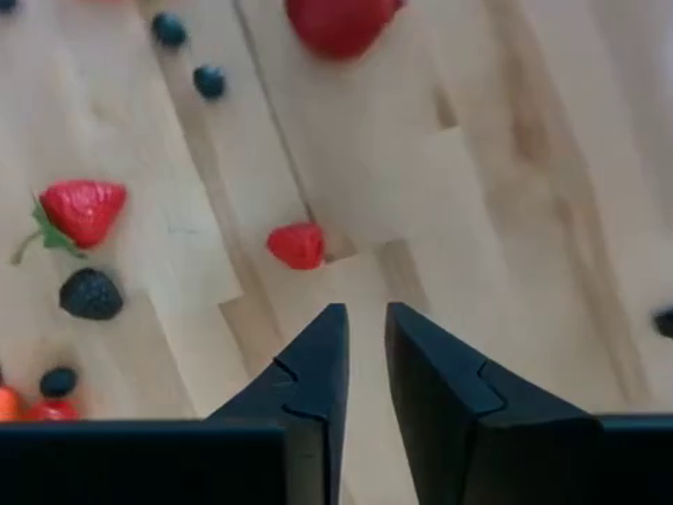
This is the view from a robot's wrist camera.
In this wrist-cam shot, is the strawberry near (296, 244) right of the fingers?
=> no
Is the large red fruit near (340, 25) within a radius of 0.3 m around the gripper fingertips?
=> yes
Tell me how much farther the gripper must advance to line up with the strawberry near (296, 244).
=> 0.103 m
